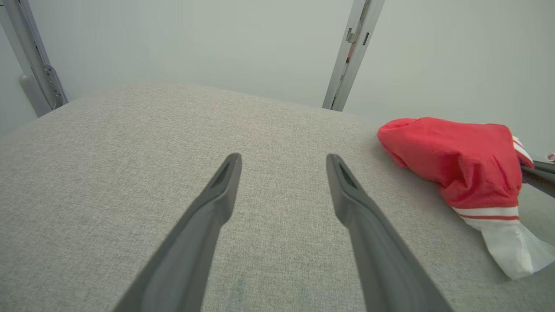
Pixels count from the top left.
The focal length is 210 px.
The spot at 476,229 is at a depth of 22 cm.
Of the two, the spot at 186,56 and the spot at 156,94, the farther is the spot at 186,56.
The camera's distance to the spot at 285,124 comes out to 34 cm.
